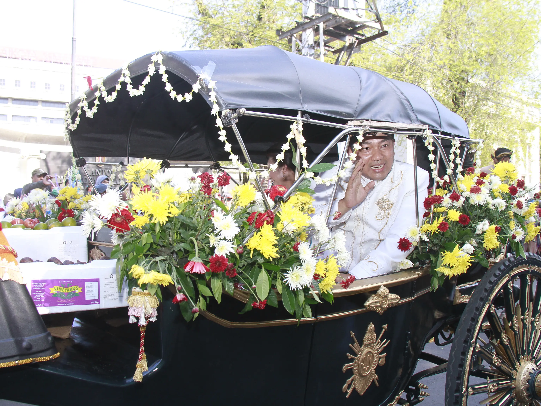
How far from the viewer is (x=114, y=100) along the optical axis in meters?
2.59

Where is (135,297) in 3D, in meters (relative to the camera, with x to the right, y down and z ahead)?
(-0.49, 0.34, 1.60)

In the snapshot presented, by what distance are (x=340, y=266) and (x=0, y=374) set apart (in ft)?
4.92

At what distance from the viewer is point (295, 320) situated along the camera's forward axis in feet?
6.46

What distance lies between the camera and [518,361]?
252 centimetres

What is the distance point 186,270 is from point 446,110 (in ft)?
7.64

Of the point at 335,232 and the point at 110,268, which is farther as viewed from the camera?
the point at 335,232

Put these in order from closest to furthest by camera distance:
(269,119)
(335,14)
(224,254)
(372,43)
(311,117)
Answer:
1. (224,254)
2. (311,117)
3. (269,119)
4. (335,14)
5. (372,43)

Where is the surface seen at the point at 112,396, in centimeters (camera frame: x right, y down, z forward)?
(-62, 76, 172)

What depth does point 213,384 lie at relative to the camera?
185 cm

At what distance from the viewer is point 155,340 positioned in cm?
181

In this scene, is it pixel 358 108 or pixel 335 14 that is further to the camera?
pixel 335 14

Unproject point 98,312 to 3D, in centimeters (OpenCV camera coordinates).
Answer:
(-86, 55, 221)

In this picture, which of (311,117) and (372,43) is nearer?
(311,117)

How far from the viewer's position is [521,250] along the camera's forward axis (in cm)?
300

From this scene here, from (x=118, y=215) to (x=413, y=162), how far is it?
168cm

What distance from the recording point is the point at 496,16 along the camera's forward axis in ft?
44.8

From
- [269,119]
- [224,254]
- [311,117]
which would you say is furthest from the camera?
[269,119]

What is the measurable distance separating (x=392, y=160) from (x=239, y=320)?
1753 mm

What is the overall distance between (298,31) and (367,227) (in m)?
7.68

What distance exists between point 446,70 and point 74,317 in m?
14.3

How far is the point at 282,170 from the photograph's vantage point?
12.0ft

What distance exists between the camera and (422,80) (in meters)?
13.9
